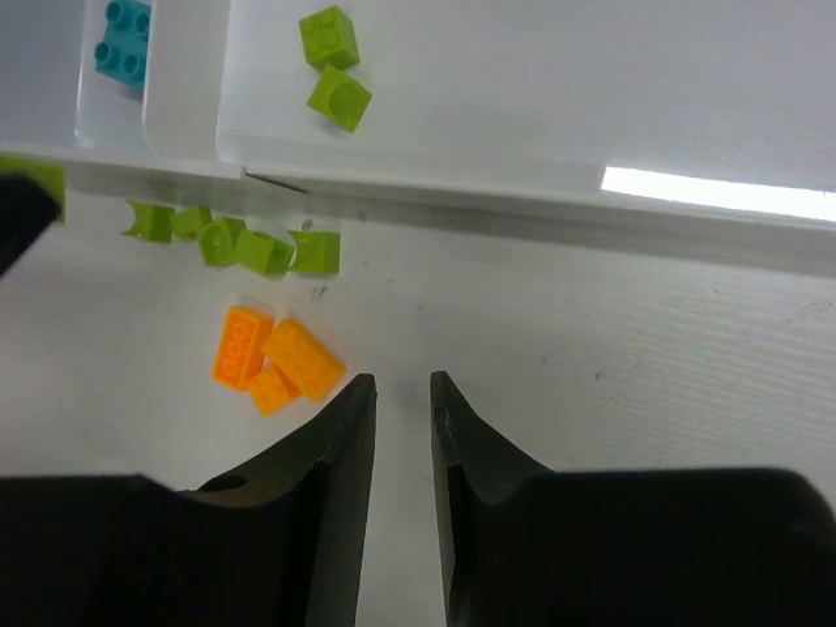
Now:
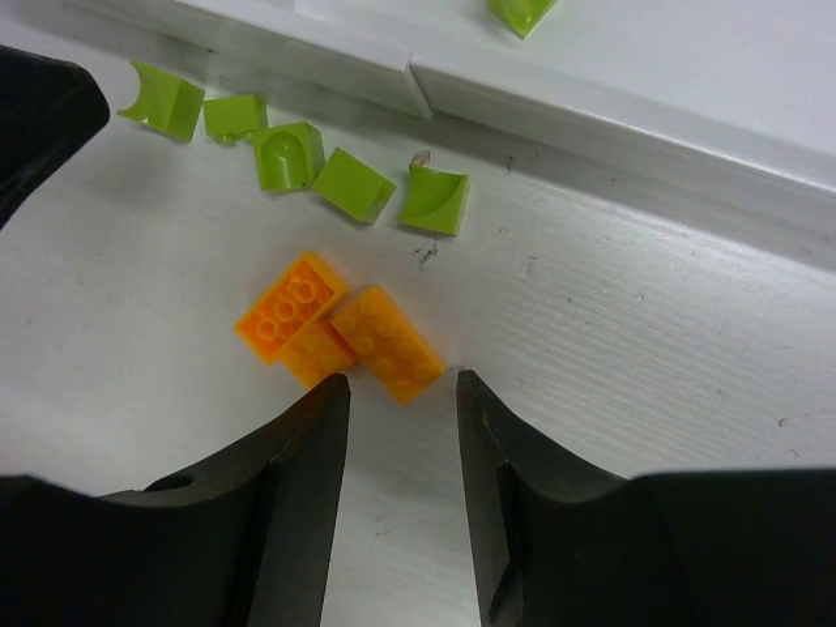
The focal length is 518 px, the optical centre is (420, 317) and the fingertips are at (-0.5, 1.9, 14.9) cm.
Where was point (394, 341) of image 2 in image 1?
[308, 358]
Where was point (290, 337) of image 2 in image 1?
[242, 368]
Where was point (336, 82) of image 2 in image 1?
[245, 187]
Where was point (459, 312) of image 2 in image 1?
[349, 329]
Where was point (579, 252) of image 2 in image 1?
[420, 270]
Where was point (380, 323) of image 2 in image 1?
[297, 347]
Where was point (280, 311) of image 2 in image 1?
[231, 350]
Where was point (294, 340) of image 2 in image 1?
[245, 369]
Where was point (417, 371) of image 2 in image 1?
[321, 376]
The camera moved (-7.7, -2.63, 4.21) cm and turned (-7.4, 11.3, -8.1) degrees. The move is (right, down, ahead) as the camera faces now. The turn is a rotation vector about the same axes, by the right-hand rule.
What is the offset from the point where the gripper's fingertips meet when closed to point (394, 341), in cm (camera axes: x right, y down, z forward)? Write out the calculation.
In image 1: (308, 358)
Lens distortion: small
Without the rotation = (308, 358) rotated by (7.4, -11.3, 8.1) degrees = (195, 267)
Parallax in x = 195 - 394 = -199 px
Pixels from centre = 195 - 420 = -225 px
Depth = (focal length * move right - pixels from centre * move ahead) / parallax = (518 * (-7.7) - (-225) * 4.21) / (-199) = (-3988.6 - (-947.25)) / (-199) = -3041.35 / (-199) = 15.3 cm
Right of the camera = (x - centre x) * depth / focal length = (394 - 420) * 15.3 / 518 = -0.8 cm
Down from the camera = (y - centre y) * depth / focal length = (341 - 317) * 15.3 / 518 = 0.7 cm
Offset = (right, down, depth) - fingertips = (-0.8, 0.7, 15.3) - (-0.5, 1.9, 14.9) = (-0.3, -1.2, 0.4) cm
Would the fingertips close on that exact spot? maybe
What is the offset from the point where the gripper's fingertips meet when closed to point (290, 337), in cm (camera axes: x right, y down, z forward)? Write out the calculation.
In image 1: (242, 368)
Lens distortion: small
Without the rotation = (242, 368) rotated by (7.4, -11.3, 8.1) degrees = (117, 267)
Parallax in x = 117 - 290 = -173 px
Pixels from centre = 117 - 420 = -303 px
Depth = (focal length * move right - pixels from centre * move ahead) / parallax = (518 * (-7.7) - (-303) * 4.21) / (-173) = (-3988.6 - (-1275.63)) / (-173) = -2712.97 / (-173) = 15.7 cm
Right of the camera = (x - centre x) * depth / focal length = (290 - 420) * 15.7 / 518 = -3.9 cm
Down from the camera = (y - centre y) * depth / focal length = (337 - 317) * 15.7 / 518 = 0.6 cm
Offset = (right, down, depth) - fingertips = (-3.9, 0.6, 15.7) - (-0.5, 1.9, 14.9) = (-3.4, -1.3, 0.8) cm
Would the fingertips close on that exact spot? no
